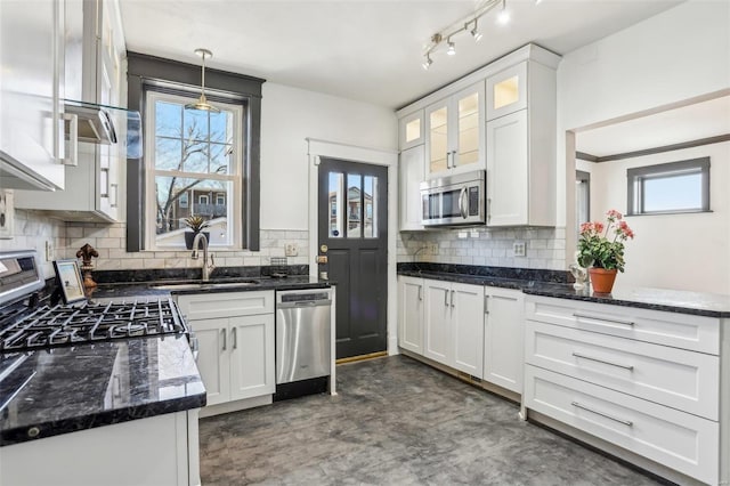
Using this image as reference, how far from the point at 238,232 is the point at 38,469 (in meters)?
2.86

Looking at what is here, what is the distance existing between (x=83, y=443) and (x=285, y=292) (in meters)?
2.19

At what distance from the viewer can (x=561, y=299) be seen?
94.3 inches

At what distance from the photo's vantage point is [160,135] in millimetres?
3193

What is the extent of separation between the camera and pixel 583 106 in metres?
2.87

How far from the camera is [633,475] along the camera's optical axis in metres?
2.04

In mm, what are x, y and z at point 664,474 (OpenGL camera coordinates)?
(1521, -1173, -1974)

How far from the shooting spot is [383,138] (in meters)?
4.18

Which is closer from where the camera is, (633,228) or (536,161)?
(536,161)

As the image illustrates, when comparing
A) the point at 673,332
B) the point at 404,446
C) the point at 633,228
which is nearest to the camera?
the point at 673,332

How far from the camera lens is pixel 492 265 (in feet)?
11.7

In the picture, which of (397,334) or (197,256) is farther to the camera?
(397,334)

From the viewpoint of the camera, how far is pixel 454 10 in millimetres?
2418

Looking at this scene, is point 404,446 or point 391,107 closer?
point 404,446

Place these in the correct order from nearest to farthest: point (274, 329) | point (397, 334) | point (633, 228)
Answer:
point (274, 329) < point (397, 334) < point (633, 228)

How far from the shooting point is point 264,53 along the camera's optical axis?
2.98m

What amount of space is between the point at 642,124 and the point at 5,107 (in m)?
4.94

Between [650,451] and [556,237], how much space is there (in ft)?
5.00

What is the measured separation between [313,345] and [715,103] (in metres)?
4.08

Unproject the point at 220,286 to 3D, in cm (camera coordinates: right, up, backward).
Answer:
(-102, -31, -274)

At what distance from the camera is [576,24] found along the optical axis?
8.41ft

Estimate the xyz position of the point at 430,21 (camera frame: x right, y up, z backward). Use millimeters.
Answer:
(428, 1446, -2533)

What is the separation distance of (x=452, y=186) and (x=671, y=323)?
6.31 ft
